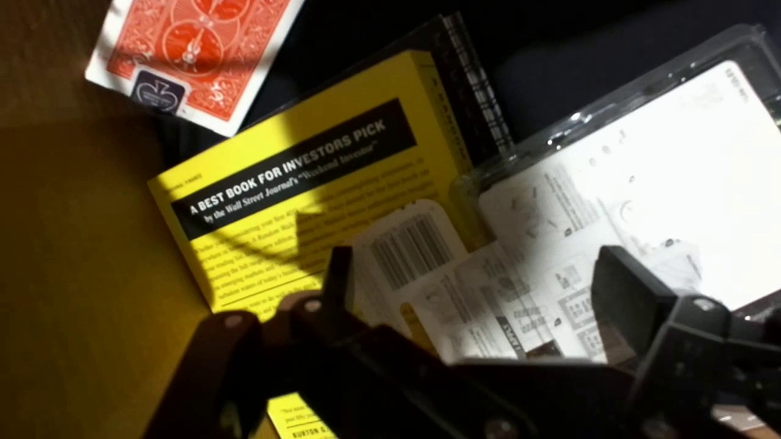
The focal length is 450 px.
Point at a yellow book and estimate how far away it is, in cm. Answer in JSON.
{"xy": [274, 232], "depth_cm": 19.9}
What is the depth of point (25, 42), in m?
0.182
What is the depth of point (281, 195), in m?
0.193
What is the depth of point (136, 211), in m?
0.205
